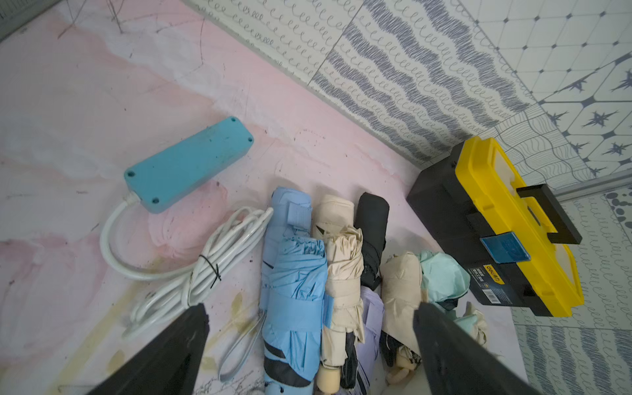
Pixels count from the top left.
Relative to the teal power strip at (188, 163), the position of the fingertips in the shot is lower.
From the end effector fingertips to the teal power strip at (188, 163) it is 24.5cm.
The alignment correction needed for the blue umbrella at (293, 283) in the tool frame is 1.9cm to the left and 10.5cm down.
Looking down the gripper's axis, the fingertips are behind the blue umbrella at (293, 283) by 11.1cm.
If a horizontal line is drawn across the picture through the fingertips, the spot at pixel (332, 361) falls below it.
